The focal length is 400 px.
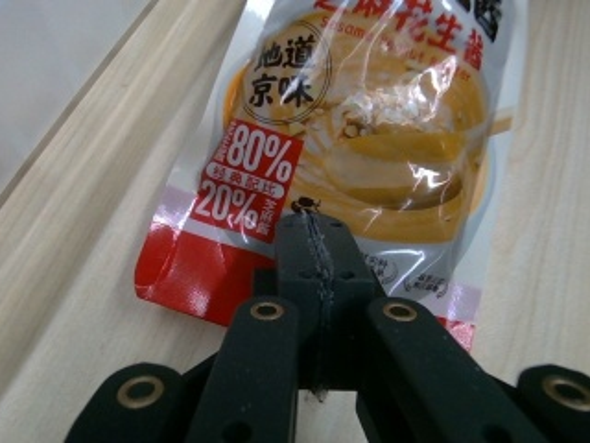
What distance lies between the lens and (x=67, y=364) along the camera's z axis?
0.10 metres

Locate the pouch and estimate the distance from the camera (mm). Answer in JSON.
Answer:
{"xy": [380, 120], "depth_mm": 97}

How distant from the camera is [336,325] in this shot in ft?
0.24

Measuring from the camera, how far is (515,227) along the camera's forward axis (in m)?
0.14

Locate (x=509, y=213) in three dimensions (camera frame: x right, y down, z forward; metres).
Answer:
(0.073, -0.003, 0.139)

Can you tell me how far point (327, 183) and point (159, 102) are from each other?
0.07 m

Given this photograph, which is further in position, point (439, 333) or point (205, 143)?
point (205, 143)

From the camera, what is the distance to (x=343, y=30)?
0.10 meters

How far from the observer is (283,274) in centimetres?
7.4

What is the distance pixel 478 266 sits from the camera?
11.5cm

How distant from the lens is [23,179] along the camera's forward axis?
0.12m

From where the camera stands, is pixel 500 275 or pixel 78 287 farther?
pixel 500 275

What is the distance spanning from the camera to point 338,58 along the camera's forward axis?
0.324 ft

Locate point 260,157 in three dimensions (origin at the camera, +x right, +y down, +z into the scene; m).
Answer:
(-0.008, -0.015, 0.096)

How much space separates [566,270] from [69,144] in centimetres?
16.5

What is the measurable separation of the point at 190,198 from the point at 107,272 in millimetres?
37

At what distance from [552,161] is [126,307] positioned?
154mm
